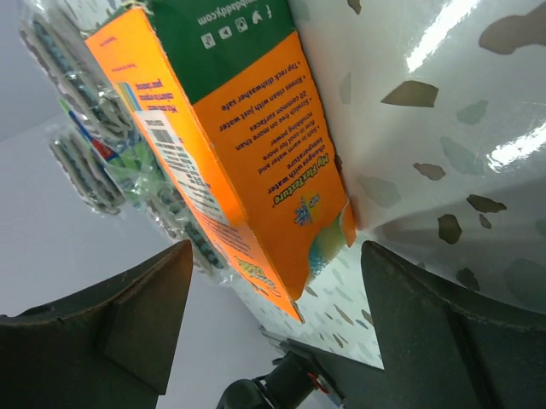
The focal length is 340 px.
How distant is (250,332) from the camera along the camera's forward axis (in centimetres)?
79.4

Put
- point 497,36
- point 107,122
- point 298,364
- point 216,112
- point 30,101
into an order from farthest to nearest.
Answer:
point 30,101 → point 298,364 → point 107,122 → point 216,112 → point 497,36

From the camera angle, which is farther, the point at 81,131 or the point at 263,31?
the point at 81,131

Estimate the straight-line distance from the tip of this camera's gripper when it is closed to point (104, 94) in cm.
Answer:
30.6

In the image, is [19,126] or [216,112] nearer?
[216,112]

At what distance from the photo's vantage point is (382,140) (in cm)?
11.0

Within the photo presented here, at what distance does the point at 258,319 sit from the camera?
74.7 cm

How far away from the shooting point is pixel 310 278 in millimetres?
141

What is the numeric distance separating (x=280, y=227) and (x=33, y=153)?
35.92 inches

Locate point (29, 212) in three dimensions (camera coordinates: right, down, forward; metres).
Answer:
(-0.577, 0.007, 0.764)

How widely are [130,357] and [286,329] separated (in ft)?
1.499

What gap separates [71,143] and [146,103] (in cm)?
53.8

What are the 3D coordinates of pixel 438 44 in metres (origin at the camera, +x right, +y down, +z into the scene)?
(0.037, -0.038, 0.077)

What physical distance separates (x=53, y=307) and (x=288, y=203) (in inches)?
3.03

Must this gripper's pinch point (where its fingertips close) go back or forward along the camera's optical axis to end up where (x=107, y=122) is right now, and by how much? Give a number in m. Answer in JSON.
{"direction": "forward", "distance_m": 0.227}

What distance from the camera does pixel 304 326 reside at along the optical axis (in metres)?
0.399

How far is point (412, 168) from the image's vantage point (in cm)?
10.7

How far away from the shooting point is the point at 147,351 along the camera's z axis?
98mm

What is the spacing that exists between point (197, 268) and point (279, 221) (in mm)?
272

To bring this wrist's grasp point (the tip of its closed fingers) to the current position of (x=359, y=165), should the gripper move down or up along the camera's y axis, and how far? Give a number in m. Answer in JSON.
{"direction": "up", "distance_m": 0.035}

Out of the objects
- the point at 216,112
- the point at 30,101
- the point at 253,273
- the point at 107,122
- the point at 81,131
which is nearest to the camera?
the point at 216,112

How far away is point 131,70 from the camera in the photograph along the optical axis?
0.347ft

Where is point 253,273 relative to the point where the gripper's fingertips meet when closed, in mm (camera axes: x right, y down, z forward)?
(-10, 11, 3)

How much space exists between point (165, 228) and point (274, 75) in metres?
0.301

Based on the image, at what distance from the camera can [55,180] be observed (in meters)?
0.795

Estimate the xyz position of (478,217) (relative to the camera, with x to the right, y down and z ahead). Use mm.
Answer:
(59, 2, 99)

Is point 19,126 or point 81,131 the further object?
point 19,126
